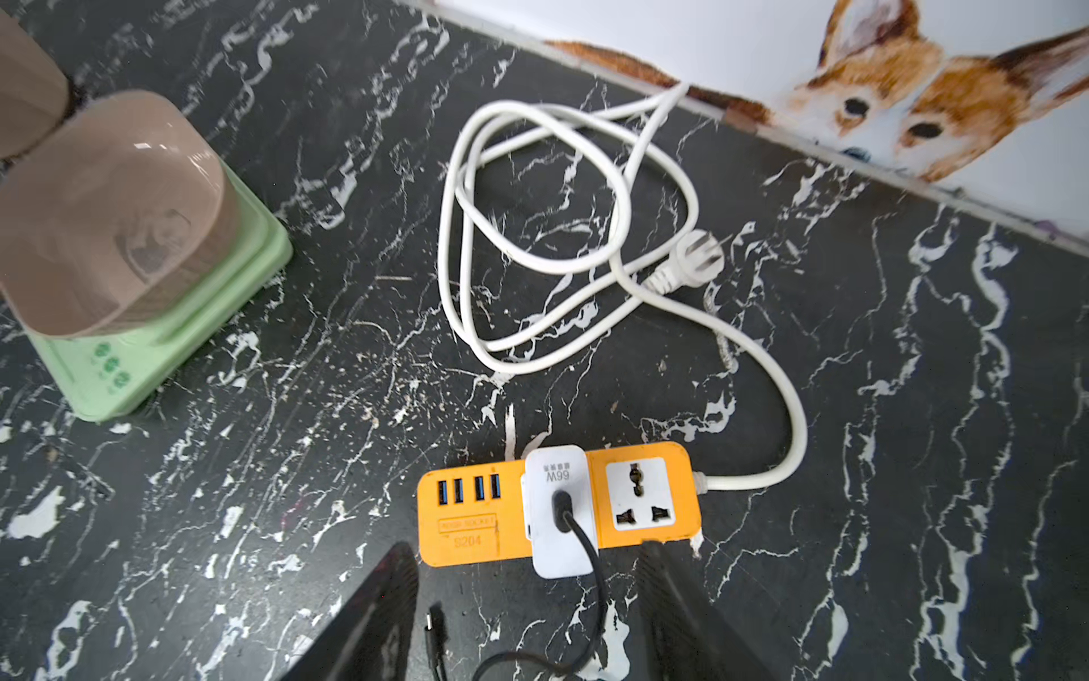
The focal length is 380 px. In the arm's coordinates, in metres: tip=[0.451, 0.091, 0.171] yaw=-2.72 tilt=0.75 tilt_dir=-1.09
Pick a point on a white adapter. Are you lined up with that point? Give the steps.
White adapter: at (557, 472)
Spot straight below the gripper: (540, 521)
Gap right in the picture ≈ 0.007 m
Gap up in the picture ≈ 0.019 m
Picture right, in the arm's axes = (cos(yaw), sin(yaw)) = (cos(-2.72), sin(-2.72)) = (-0.912, -0.409)
Picture up, in the arm's axes = (-sin(yaw), cos(yaw)) = (0.409, -0.912)
Move = gap right × picture right + gap up × picture up = 0.007 × (-0.912, -0.409) + 0.019 × (0.409, -0.912) = (0.001, -0.020) m
Goal = tip + move = (0.451, 0.091) + (0.001, -0.020) = (0.452, 0.071) m
Distance to move = √(0.001² + (-0.020)²) = 0.02002 m
Lined up (within 0.02 m)? 0.02002 ≥ 0.02, so no
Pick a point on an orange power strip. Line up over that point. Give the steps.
Orange power strip: at (472, 540)
Spot straight below the gripper: (540, 521)
Gap right in the picture ≈ -0.040 m
Gap up in the picture ≈ -0.017 m
Picture right, in the arm's axes = (cos(yaw), sin(yaw)) = (cos(-2.72), sin(-2.72)) = (-0.912, -0.409)
Picture up, in the arm's axes = (-sin(yaw), cos(yaw)) = (0.409, -0.912)
Move = gap right × picture right + gap up × picture up = -0.040 × (-0.912, -0.409) + (-0.017) × (0.409, -0.912) = (0.030, 0.032) m
Goal = tip + move = (0.451, 0.091) + (0.030, 0.032) = (0.481, 0.123) m
Distance to move = √(0.030² + 0.032²) = 0.044 m
Lined up to begin with (within 0.02 m)? 0.044 ≥ 0.02, so no
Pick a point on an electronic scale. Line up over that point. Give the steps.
Electronic scale: at (177, 330)
Spot straight below the gripper: (540, 521)
Gap right in the picture ≈ -0.258 m
Gap up in the picture ≈ 0.104 m
Picture right, in the arm's axes = (cos(yaw), sin(yaw)) = (cos(-2.72), sin(-2.72)) = (-0.912, -0.409)
Picture up, in the arm's axes = (-sin(yaw), cos(yaw)) = (0.409, -0.912)
Move = gap right × picture right + gap up × picture up = -0.258 × (-0.912, -0.409) + 0.104 × (0.409, -0.912) = (0.278, 0.011) m
Goal = tip + move = (0.451, 0.091) + (0.278, 0.011) = (0.729, 0.102) m
Distance to move = √(0.278² + 0.011²) = 0.278 m
Lined up to begin with (within 0.02 m)? 0.278 ≥ 0.02, so no
